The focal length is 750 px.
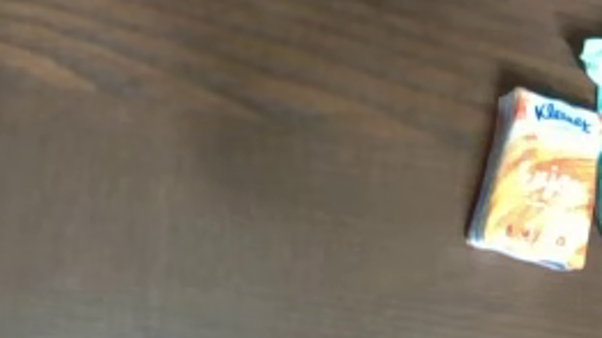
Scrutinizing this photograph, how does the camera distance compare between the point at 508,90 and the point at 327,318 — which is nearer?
the point at 327,318

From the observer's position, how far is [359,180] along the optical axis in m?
0.357

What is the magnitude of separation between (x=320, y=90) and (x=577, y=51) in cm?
13.3

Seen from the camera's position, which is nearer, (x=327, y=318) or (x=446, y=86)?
(x=327, y=318)

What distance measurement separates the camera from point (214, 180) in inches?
13.80

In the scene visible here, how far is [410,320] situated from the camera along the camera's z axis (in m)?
0.348

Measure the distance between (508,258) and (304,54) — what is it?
139 millimetres

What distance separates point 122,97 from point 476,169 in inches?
6.72

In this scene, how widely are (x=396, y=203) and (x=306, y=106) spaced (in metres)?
0.063

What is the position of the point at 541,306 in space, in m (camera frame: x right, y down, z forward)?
(0.118, 0.067, 0.355)

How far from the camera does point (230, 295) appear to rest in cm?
34.2

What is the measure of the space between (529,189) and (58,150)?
0.213 m

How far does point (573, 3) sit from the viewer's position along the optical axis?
38.4 cm

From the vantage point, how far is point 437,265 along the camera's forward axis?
0.354 metres

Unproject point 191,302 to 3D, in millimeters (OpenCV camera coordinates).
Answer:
(-50, 61, 340)

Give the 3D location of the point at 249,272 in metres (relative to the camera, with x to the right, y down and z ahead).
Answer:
(-0.024, 0.048, 0.345)

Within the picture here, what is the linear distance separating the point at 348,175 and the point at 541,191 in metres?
0.089

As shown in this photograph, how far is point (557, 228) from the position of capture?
0.330m

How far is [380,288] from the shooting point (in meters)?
0.349

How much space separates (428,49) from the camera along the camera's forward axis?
1.221 feet
